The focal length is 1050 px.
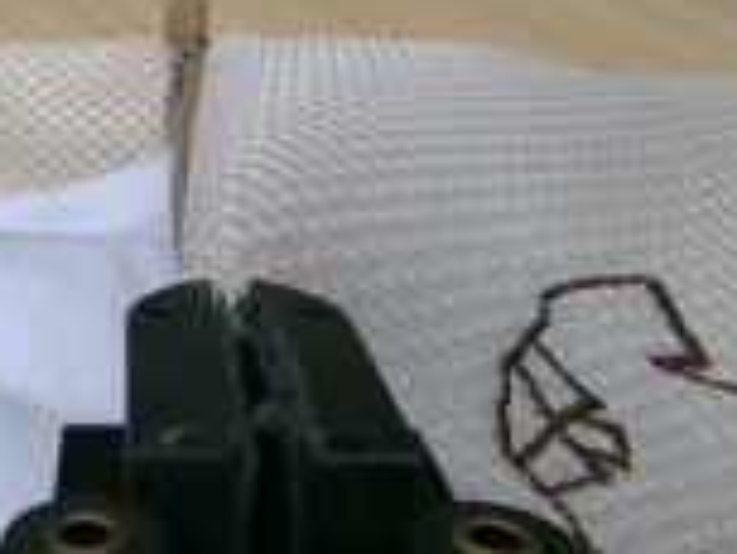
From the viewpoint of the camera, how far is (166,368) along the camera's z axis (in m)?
0.088

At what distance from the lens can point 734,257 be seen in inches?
9.86

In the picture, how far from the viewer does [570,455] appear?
214 mm

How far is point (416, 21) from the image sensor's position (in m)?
0.320

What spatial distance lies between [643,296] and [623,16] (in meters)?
0.122

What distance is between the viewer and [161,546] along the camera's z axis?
0.068 metres

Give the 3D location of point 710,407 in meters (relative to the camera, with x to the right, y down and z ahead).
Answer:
(0.065, 0.026, 0.226)

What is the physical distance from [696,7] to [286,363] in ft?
0.912

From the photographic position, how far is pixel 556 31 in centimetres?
32.3

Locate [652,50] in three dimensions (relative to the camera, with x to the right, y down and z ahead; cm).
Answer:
(7.7, -6.4, 32.1)

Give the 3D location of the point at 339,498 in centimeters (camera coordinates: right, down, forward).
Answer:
(-0.2, 1.6, 7.6)

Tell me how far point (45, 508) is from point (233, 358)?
0.087 ft

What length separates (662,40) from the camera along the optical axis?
1.061 ft

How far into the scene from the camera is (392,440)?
0.079 m

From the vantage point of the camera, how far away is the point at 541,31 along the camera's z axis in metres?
0.322

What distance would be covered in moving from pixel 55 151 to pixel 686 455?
151mm
